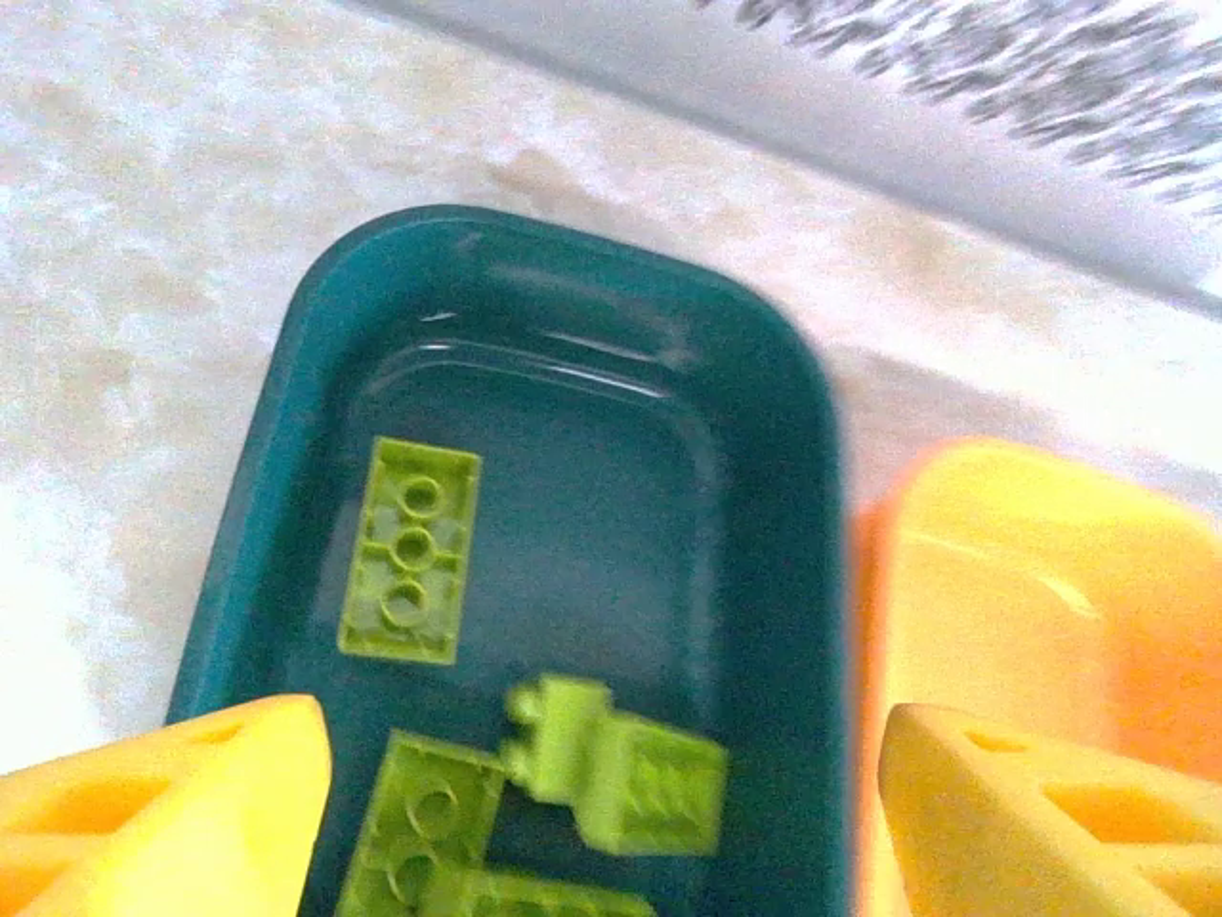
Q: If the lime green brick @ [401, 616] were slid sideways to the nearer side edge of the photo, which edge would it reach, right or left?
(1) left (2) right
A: 1
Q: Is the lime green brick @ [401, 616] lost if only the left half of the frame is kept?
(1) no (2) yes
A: 1
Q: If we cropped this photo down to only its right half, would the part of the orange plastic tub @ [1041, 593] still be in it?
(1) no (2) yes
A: 2
